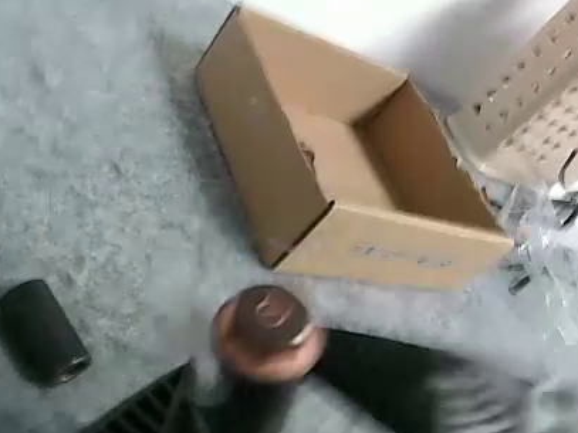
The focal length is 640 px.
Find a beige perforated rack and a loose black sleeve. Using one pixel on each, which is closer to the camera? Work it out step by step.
Beige perforated rack: pixel (577, 78), depth ≈ 54.5 cm
Loose black sleeve: pixel (43, 328), depth ≈ 20.6 cm
Comparison: 20.6 < 54.5
Closer to the camera: loose black sleeve
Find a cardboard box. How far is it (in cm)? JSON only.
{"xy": [249, 128], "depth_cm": 33.0}
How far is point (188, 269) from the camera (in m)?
0.276
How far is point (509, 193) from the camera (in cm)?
54.4
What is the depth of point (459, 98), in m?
0.685
